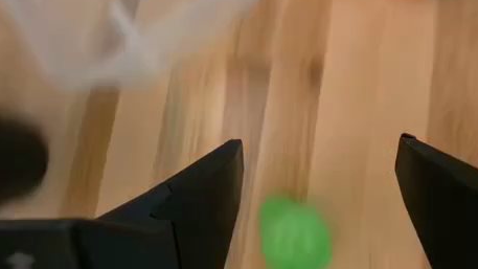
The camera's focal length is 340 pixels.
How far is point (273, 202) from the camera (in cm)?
26.8
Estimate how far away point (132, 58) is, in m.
0.297
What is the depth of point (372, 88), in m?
0.275
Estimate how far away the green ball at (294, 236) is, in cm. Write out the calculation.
Real span ≈ 5.0 cm
Edge pixels: (260, 236), (331, 236)
Span in the image = 331 − 260 = 71 px
Distance from the camera = focal length × real span ÷ span in the image = 340 × 5.0 ÷ 71 = 23.9 cm
